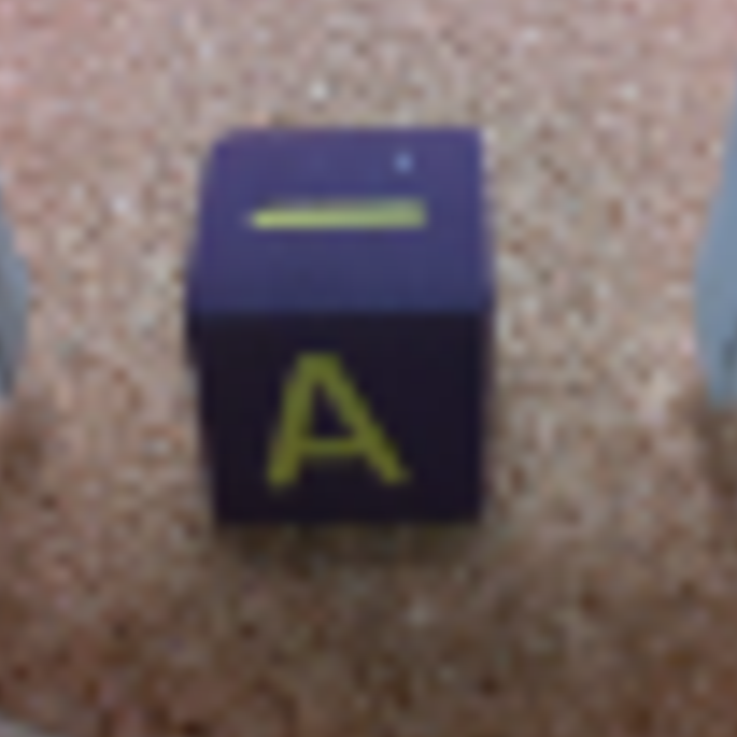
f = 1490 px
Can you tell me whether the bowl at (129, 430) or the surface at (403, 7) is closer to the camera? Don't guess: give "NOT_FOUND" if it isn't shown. NOT_FOUND
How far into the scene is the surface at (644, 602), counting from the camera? Roughly 174 mm from the viewpoint.
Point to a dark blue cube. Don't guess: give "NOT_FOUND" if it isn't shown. (347, 318)
